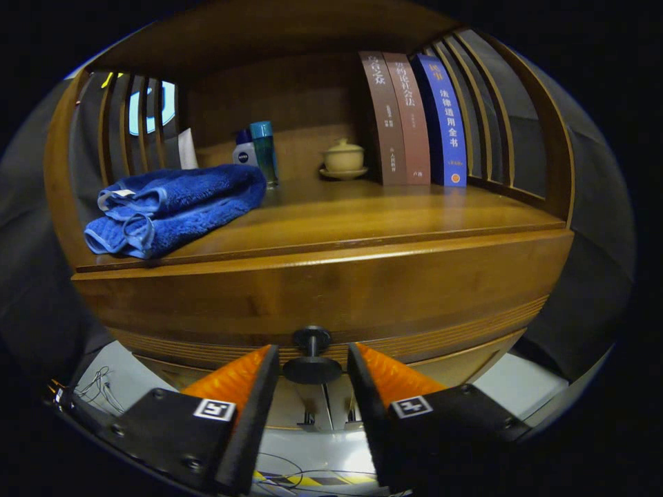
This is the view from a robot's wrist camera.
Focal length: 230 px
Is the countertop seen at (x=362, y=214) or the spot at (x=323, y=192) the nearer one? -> countertop seen at (x=362, y=214)
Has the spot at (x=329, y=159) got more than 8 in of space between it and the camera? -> yep
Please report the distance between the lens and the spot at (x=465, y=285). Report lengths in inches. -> 5.1
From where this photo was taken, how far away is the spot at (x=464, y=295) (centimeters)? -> 13.3
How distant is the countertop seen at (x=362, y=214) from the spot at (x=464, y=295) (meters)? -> 0.105
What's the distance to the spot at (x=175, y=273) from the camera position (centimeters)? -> 11.9
